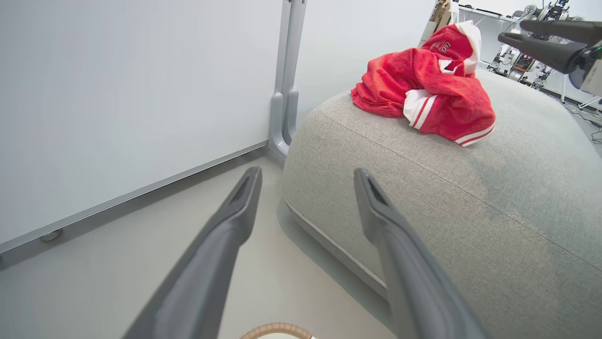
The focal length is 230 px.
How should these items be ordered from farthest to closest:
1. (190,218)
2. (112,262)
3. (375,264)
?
(190,218) > (112,262) > (375,264)

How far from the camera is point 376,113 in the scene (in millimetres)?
382

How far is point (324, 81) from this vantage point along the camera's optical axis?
82.1 centimetres

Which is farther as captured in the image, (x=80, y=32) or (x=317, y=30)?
(x=317, y=30)

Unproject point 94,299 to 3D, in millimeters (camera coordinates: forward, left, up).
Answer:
(386, 371, -247)

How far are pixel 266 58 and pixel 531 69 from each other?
7.571ft

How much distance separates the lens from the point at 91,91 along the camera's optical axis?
1.175 feet

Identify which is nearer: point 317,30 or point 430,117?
point 430,117

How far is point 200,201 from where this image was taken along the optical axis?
0.601m

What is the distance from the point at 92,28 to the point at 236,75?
10.80 inches

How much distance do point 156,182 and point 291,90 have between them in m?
0.449

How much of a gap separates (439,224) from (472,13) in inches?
146.49

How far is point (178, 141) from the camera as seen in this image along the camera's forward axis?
20.65 inches

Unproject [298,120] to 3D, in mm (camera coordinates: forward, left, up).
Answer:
(827, 8, 149)

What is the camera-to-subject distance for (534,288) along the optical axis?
250 mm

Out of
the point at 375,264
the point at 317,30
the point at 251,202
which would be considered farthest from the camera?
the point at 317,30

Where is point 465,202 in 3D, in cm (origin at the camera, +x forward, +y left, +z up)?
(28.7, -21.1, -5.1)

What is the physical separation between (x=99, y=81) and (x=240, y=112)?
303 mm

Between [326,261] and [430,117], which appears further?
[326,261]

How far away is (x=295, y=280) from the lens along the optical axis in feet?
1.584

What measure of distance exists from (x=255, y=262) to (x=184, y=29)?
1.596 ft

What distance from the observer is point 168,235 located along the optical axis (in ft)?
1.675

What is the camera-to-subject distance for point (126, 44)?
0.361 meters
